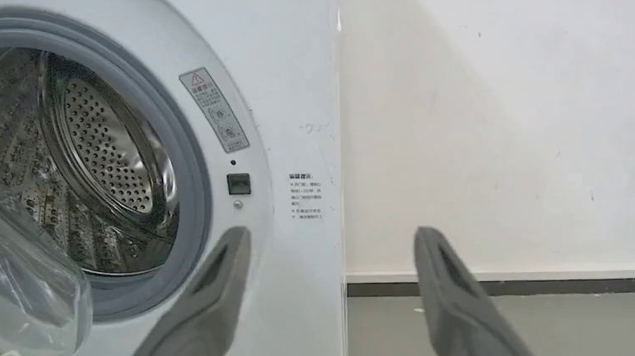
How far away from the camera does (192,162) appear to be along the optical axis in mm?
413

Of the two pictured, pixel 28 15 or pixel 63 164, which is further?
pixel 63 164

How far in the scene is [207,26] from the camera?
14.14 inches

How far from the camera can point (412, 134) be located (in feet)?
2.89

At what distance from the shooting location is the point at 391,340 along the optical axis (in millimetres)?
870

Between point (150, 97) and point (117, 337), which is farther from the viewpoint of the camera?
point (117, 337)

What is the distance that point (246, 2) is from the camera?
35.1cm

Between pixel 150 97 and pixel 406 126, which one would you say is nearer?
pixel 150 97

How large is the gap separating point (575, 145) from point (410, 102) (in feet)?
1.19

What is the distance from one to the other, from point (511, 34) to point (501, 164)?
259 mm

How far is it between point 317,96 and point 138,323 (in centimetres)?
34.6

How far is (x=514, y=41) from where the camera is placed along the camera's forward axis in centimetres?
80.6

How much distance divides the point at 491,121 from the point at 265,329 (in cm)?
65.2

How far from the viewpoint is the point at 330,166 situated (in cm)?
38.6

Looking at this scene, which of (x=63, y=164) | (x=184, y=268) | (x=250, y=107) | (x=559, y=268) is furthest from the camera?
(x=559, y=268)

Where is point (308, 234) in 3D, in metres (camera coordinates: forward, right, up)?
(0.410, -0.009, -0.057)

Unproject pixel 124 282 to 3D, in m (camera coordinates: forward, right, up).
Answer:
(0.480, -0.228, -0.124)

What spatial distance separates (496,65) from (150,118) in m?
0.68

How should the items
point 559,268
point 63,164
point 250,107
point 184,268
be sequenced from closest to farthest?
point 250,107, point 184,268, point 63,164, point 559,268

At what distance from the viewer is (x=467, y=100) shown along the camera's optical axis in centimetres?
84.9

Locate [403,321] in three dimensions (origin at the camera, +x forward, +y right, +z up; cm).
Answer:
(93.0, 20.0, -33.3)

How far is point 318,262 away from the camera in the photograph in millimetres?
418

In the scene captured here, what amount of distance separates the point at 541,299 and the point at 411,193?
0.43 meters
